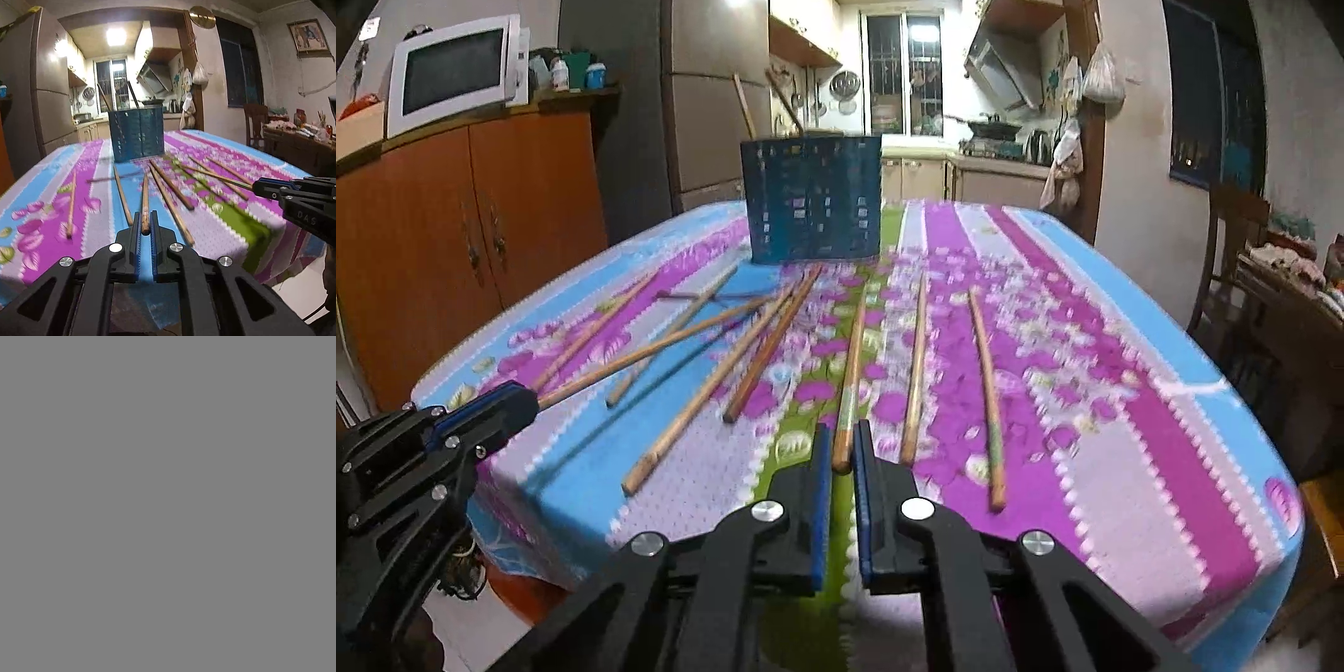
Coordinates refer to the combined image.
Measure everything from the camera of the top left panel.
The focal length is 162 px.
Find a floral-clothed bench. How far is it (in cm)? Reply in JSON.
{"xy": [45, 230], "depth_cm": 18.8}
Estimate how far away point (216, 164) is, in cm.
36.4
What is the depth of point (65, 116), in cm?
115.2
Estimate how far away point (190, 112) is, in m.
1.63
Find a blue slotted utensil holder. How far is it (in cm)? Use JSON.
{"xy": [137, 135], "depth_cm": 41.1}
